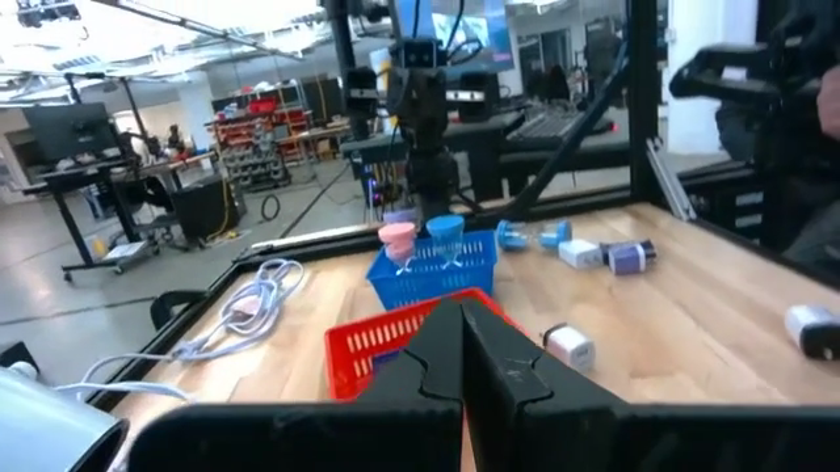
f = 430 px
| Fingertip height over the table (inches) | 8 |
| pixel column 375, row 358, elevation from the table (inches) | 1 |
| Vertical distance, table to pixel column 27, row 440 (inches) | 4 |
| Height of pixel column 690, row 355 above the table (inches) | 0 |
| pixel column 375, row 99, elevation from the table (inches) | 10 |
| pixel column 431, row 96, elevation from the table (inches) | 9 |
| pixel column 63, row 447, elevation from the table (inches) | 4 |
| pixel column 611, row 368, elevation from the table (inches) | 0 |
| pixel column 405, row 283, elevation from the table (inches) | 2 |
